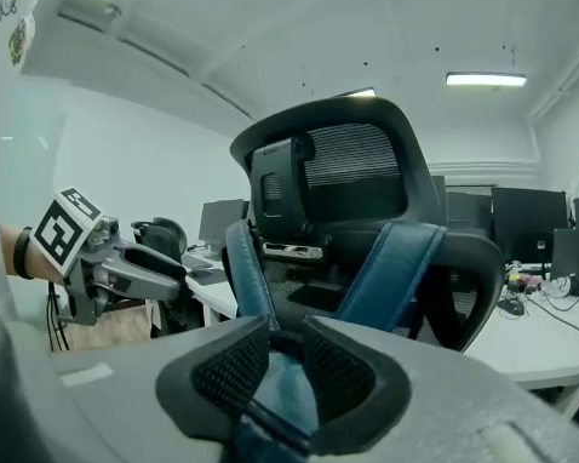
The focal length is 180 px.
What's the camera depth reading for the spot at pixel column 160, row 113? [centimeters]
176
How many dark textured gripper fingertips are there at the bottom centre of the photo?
Two fingertips.
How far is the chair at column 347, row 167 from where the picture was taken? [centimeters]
22
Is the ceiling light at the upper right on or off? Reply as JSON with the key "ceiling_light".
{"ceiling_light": "on"}
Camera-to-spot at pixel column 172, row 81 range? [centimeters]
181
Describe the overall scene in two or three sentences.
This is an indoor office with pale walls, white desks and dark computer monitors. A black mesh-backed office chair stands in the middle, with blue straps hanging over it. In the foreground are a gripper's dark textured fingertips, and at the left a person's arm is beside another handheld gripper with a black-and-white marker cube.
